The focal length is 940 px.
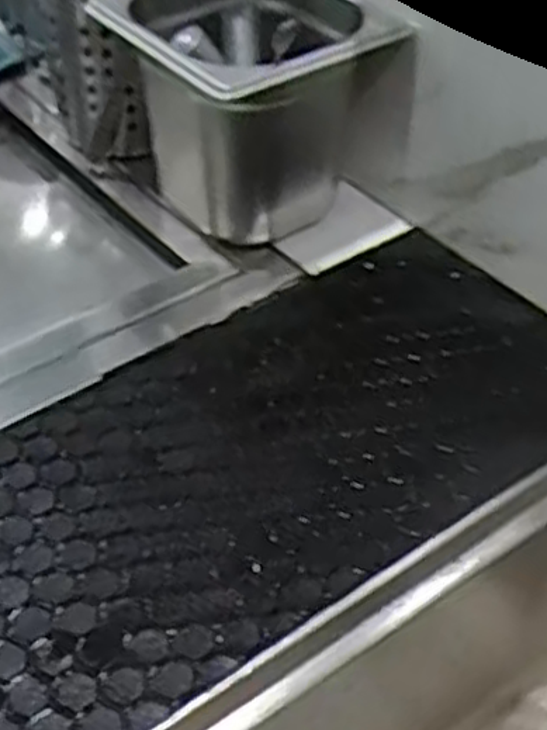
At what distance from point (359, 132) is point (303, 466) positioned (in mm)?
299

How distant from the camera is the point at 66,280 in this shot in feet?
2.61

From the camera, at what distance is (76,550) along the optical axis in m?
0.52

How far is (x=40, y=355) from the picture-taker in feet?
2.19

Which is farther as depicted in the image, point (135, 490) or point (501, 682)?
point (501, 682)

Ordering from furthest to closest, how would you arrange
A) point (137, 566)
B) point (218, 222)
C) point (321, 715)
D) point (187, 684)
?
1. point (218, 222)
2. point (321, 715)
3. point (137, 566)
4. point (187, 684)

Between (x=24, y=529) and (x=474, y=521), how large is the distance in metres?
0.26

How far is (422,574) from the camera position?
518 mm

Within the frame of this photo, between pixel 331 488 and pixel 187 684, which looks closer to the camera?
pixel 187 684

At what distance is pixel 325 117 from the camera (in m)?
0.72

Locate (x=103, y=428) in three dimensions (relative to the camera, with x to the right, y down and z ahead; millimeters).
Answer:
(-108, 40, 590)

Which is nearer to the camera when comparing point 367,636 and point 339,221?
point 367,636

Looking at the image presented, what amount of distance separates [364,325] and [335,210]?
14.6cm

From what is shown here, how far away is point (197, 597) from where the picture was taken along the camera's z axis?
1.617 ft

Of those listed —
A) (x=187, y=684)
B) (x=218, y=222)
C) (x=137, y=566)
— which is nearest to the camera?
(x=187, y=684)

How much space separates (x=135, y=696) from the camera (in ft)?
1.47

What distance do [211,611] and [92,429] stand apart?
0.16 meters

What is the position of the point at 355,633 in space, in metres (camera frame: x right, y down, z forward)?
(0.044, 0.143, 0.492)

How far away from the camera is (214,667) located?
0.46 metres

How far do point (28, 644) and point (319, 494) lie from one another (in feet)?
0.61

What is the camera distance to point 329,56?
659mm

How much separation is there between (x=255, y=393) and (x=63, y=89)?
1.285ft

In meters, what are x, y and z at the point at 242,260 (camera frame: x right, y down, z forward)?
(-0.025, -0.082, 0.764)
